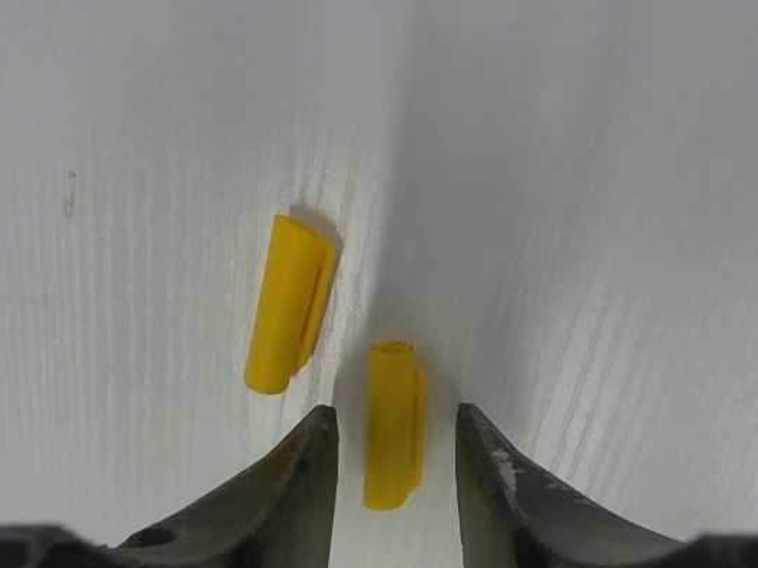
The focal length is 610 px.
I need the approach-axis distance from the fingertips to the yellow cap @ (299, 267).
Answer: 1.9 cm
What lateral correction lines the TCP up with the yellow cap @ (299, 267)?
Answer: Left: 2.1 cm
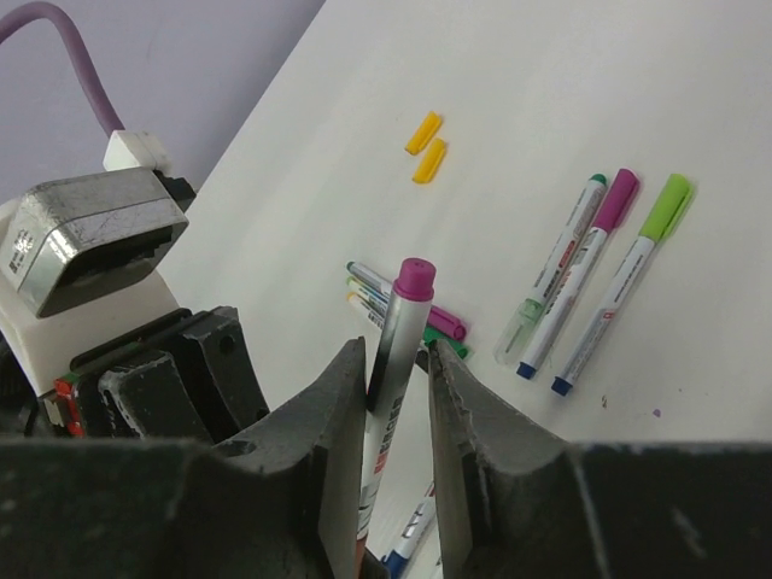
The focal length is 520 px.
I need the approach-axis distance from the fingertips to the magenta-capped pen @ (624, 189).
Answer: 16.1 cm
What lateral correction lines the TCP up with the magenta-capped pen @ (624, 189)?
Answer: Right: 13.4 cm
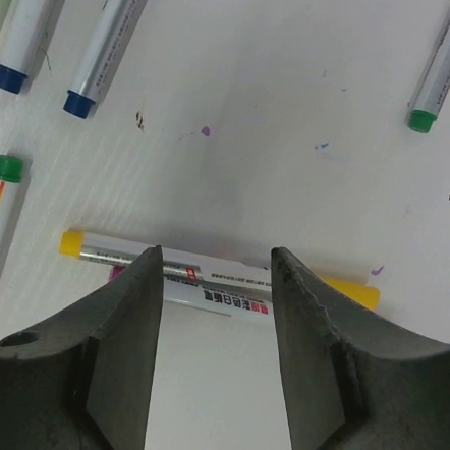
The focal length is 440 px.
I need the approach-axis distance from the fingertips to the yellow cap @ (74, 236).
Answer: 1.4 cm
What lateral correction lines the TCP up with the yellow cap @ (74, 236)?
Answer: Left: 5.3 cm
